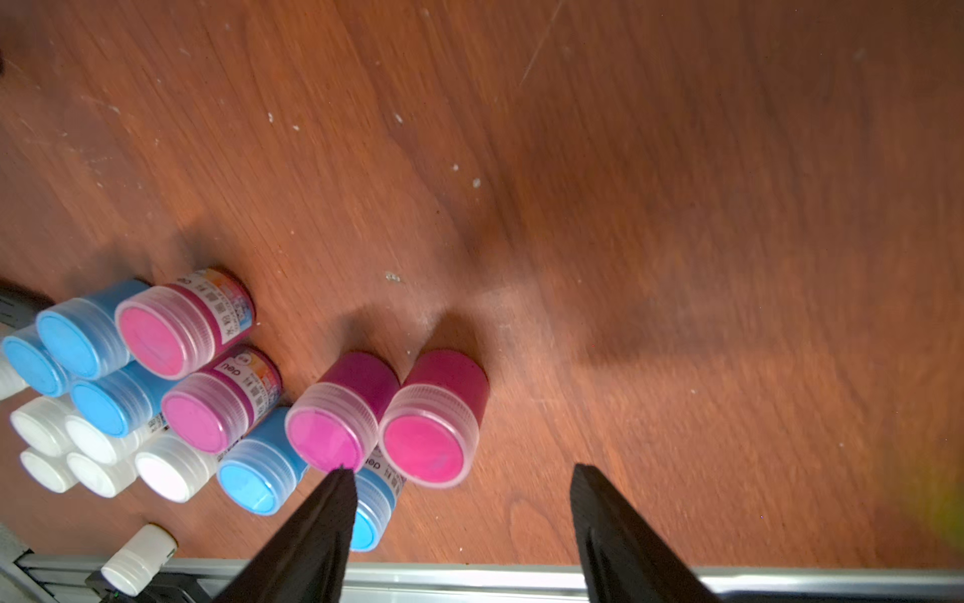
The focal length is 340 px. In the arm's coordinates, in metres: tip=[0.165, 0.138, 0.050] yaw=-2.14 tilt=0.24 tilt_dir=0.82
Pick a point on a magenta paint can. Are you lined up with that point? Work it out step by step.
Magenta paint can: at (182, 323)
Spot straight below the gripper: (484, 439)
Error right in the image ≈ -0.114 m
Error up in the image ≈ 0.027 m
Image right, in the arm's axes = (cos(yaw), sin(yaw)) = (cos(-2.14), sin(-2.14)) = (-0.539, -0.842)
Image up, in the arm's axes = (-sin(yaw), cos(yaw)) = (0.842, -0.539)
Move = error right * image right + error up * image up = -0.114 * (-0.539, -0.842) + 0.027 * (0.842, -0.539) = (0.084, 0.081) m
New position = tip + move = (0.165, 0.138) + (0.084, 0.081) = (0.249, 0.219) m
Length of the move = sqrt(0.084^2 + 0.081^2) = 0.117 m
Lined up (within 0.02 m)? 0.117 >= 0.02, so no
